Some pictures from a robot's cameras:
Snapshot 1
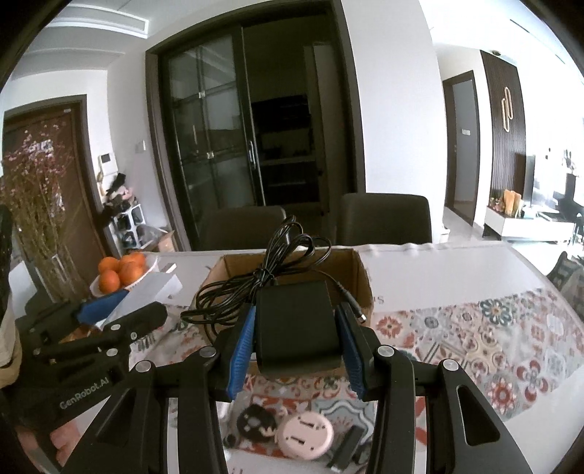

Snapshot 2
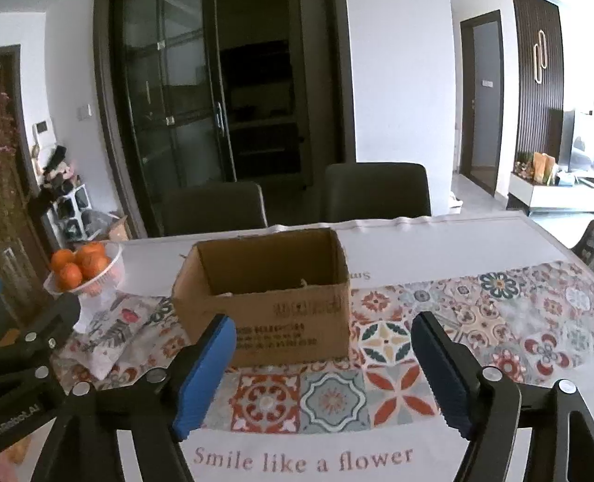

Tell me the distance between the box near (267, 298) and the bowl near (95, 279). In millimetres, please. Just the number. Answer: 491
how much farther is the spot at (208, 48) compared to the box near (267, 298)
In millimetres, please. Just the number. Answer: 993
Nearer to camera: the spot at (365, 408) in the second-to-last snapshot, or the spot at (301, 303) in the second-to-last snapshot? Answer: spot at (301, 303) in the second-to-last snapshot
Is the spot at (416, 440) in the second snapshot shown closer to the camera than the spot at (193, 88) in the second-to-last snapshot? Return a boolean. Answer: True
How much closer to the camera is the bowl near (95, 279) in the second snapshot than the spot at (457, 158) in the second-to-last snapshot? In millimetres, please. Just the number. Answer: 2125
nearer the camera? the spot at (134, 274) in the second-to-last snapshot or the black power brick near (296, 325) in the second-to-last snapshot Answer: black power brick near (296, 325) in the second-to-last snapshot
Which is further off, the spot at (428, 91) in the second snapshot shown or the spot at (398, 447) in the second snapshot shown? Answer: spot at (428, 91) in the second snapshot shown
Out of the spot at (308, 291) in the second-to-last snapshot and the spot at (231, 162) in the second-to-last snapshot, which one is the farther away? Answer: spot at (231, 162) in the second-to-last snapshot
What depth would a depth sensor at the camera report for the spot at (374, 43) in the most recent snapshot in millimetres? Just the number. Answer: 1195
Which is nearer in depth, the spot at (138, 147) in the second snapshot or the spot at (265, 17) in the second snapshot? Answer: spot at (265, 17) in the second snapshot
